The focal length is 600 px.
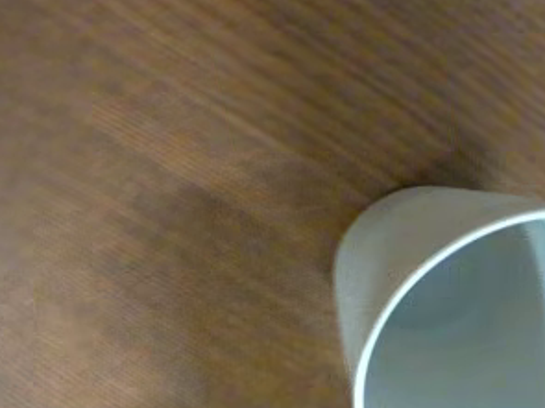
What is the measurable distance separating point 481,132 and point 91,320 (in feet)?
0.483

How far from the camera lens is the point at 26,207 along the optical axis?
198 millimetres

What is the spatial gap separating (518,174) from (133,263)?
0.434 ft

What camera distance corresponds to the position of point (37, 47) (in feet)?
0.619

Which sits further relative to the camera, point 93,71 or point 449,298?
point 449,298

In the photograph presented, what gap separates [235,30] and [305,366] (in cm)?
11.9

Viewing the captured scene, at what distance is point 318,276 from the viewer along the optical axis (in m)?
0.210

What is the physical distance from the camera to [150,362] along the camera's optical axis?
8.37 inches

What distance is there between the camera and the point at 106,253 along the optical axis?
8.01 inches

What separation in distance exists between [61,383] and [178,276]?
6.1cm

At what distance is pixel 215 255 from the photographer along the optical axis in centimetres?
20.6

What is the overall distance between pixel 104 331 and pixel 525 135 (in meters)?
0.158

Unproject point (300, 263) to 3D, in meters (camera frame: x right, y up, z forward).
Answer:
(0.009, -0.021, 0.209)

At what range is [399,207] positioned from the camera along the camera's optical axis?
0.183 metres

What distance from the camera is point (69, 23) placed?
0.188 metres

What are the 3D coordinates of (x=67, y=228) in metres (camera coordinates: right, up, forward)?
(-0.071, -0.008, 0.201)

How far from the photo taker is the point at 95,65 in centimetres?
19.1

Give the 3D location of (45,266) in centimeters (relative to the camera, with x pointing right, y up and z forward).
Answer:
(-8.0, -2.2, 20.3)

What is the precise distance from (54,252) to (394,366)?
121 mm
